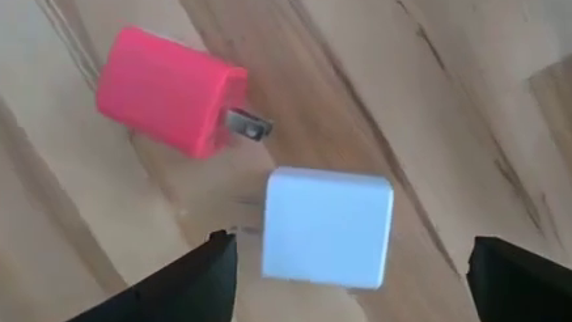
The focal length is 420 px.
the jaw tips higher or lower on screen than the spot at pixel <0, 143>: lower
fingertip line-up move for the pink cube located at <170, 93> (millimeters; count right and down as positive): [-58, -33]
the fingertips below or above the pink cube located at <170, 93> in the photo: below
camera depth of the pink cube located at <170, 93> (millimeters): 136
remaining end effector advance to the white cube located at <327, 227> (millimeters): 34
